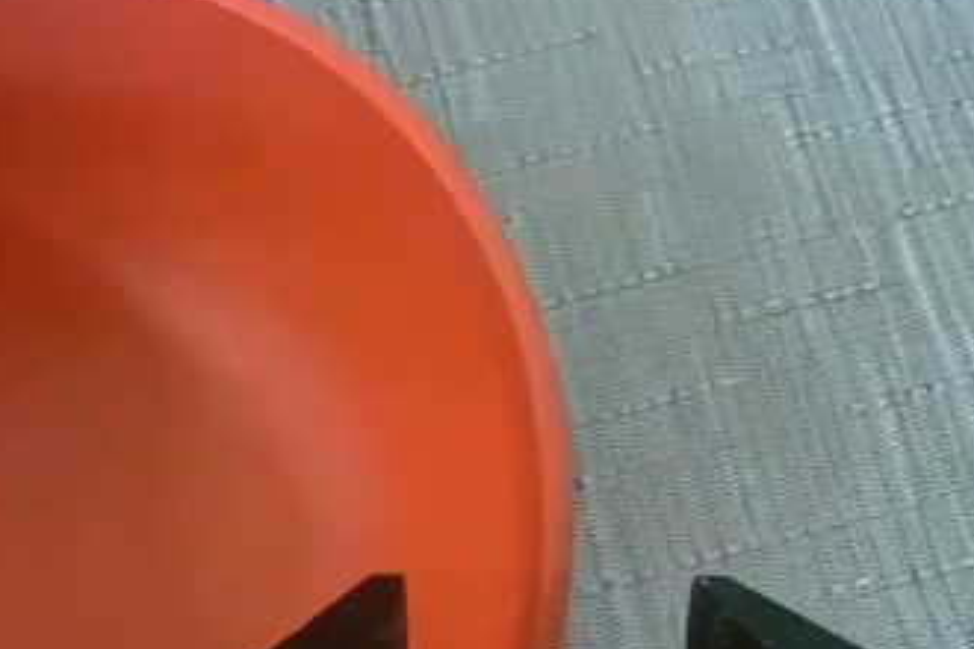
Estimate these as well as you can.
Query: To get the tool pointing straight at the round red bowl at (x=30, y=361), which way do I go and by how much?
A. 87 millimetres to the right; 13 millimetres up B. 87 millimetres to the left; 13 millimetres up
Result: B
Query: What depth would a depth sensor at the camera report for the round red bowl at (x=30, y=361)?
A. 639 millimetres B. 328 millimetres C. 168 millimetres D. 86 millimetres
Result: C
